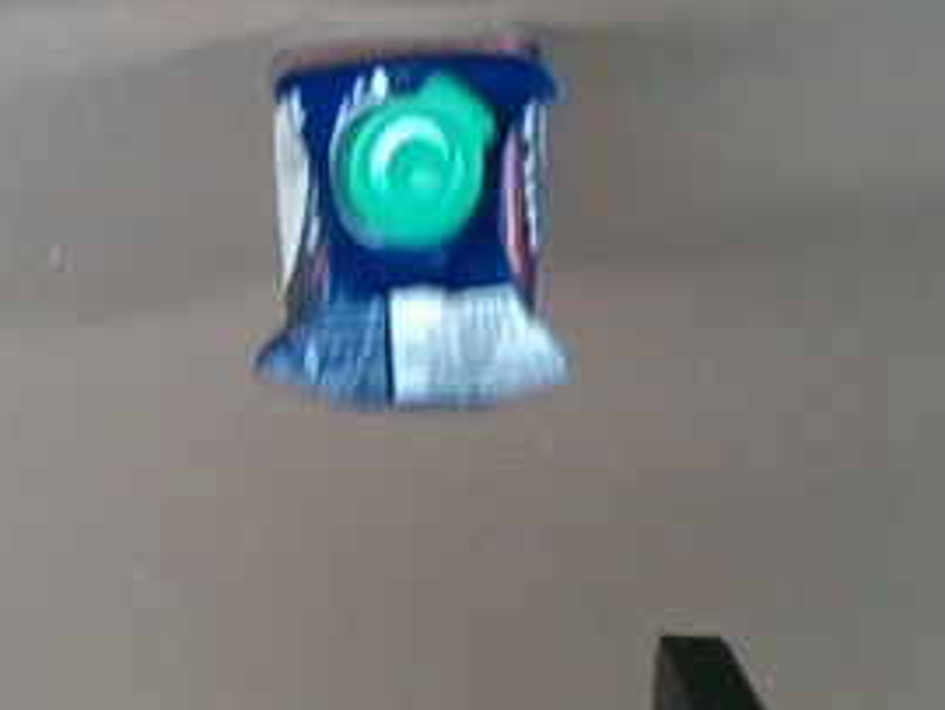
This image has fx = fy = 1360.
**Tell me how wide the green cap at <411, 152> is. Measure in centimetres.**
3.1

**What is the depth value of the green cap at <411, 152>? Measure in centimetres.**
27.7

